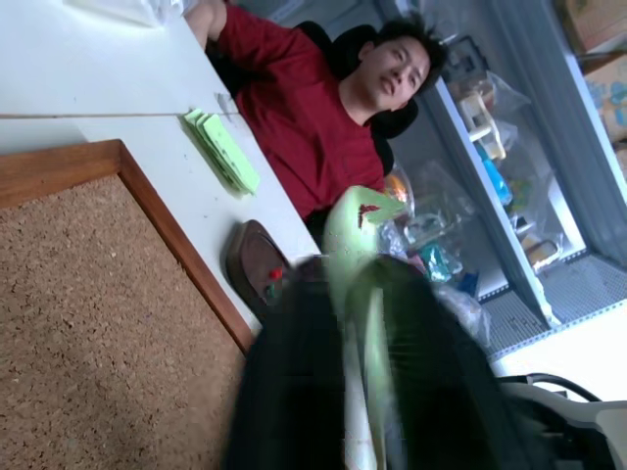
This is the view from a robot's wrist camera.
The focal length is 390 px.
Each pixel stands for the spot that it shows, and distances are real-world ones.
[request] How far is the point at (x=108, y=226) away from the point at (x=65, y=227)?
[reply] They're about 0.025 metres apart.
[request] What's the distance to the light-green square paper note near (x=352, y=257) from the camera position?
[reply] 0.091 metres, roughly.
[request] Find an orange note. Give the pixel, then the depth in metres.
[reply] I can't find the orange note in this picture.
